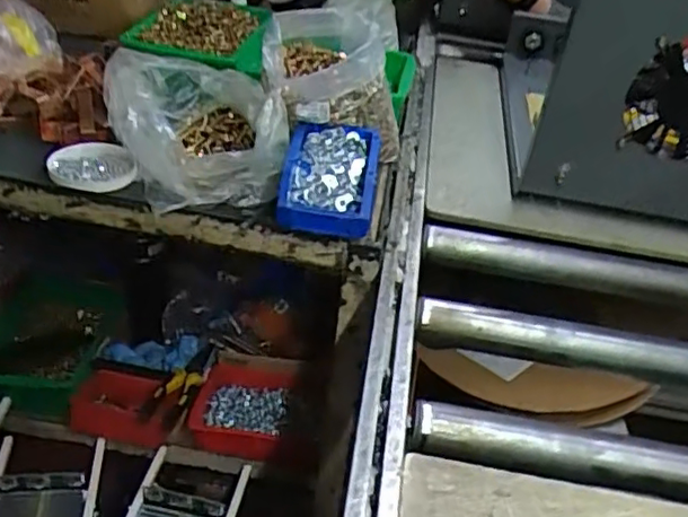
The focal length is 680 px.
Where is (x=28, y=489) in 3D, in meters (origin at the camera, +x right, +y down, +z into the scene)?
(-0.409, 0.299, 0.876)

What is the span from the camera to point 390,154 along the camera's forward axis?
0.880 metres

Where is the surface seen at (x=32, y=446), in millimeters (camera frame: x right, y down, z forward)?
(-453, 272, 981)

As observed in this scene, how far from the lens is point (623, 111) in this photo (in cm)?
80.6

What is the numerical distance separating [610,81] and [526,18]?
48.4 cm

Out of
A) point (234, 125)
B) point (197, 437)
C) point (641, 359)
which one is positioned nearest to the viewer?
point (641, 359)

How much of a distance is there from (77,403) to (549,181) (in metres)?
0.711

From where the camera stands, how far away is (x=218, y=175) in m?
0.737

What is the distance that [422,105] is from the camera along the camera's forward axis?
41.78 inches

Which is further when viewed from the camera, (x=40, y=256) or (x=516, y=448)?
(x=40, y=256)

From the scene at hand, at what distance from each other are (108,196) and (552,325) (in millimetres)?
498

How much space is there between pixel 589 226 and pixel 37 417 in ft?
2.670

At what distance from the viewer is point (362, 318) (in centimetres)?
77.6

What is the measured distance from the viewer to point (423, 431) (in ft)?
1.967

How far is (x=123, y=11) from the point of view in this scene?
104.1 cm

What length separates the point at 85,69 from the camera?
86.3 cm

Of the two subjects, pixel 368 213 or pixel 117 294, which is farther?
pixel 117 294

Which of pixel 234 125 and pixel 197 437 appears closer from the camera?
pixel 234 125

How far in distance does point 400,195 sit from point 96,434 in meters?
0.538

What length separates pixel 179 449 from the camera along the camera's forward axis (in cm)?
97.2

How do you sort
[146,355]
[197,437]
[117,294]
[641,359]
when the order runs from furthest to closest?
[117,294], [146,355], [197,437], [641,359]

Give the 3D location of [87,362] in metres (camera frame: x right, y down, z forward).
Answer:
(-0.390, 0.158, 1.026)

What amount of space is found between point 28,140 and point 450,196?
51.6cm
